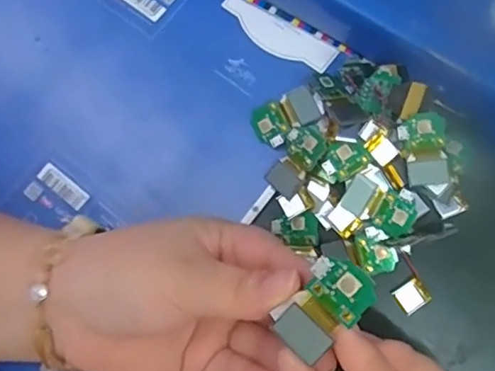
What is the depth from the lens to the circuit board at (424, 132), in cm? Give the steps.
Edge pixels: (397, 132), (445, 132)
True span across the view ≈ 2.6 cm
Span in pixels = 445 - 397 = 48 px
Focal length ≈ 560 px
Depth = focal length × true span / span in pixels = 560 × 2.6 / 48 = 30.3 cm
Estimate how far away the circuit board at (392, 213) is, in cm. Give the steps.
Edge pixels: (391, 189), (391, 238)
True span across the view ≈ 2.6 cm
Span in pixels = 238 - 189 = 49 px
Depth = focal length × true span / span in pixels = 560 × 2.6 / 49 = 29.7 cm
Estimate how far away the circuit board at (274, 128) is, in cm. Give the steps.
Edge pixels: (262, 104), (280, 147)
True span across the view ≈ 2.7 cm
Span in pixels = √((280 - 262)² + (147 - 104)²) = 47 px
Depth = focal length × true span / span in pixels = 560 × 2.7 / 47 = 32.2 cm
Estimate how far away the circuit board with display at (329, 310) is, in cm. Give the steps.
Edge pixels: (357, 268), (287, 348)
True span across the view ≈ 4.0 cm
Span in pixels = √((357 - 287)² + (348 - 268)²) = 106 px
Depth = focal length × true span / span in pixels = 560 × 4.0 / 106 = 21.1 cm
